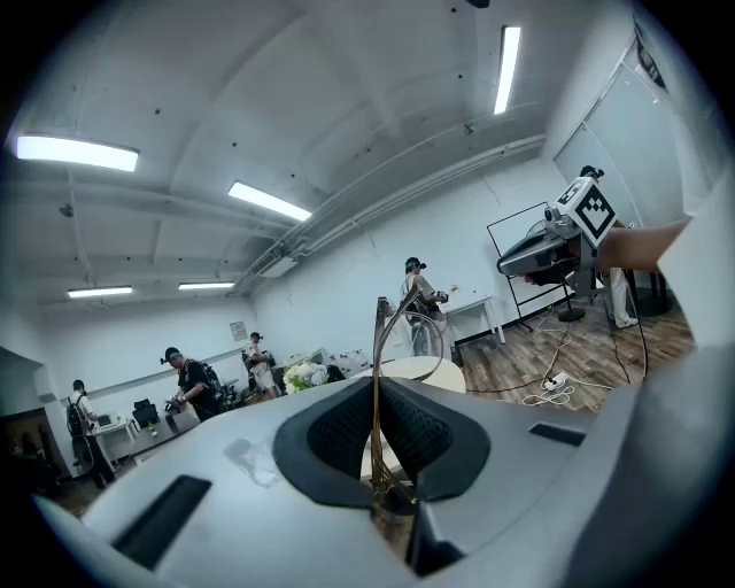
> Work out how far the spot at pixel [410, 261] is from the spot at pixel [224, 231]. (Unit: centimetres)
approx 322.2 cm
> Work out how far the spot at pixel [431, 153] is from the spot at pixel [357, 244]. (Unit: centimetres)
approx 220.0 cm
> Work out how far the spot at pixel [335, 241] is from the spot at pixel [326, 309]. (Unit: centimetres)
approx 147.4 cm
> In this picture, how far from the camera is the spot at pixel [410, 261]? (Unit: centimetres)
The depth is 217.1 cm.
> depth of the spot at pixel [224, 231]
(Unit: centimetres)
Maybe 247.4 cm.
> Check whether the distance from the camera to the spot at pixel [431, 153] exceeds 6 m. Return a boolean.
False
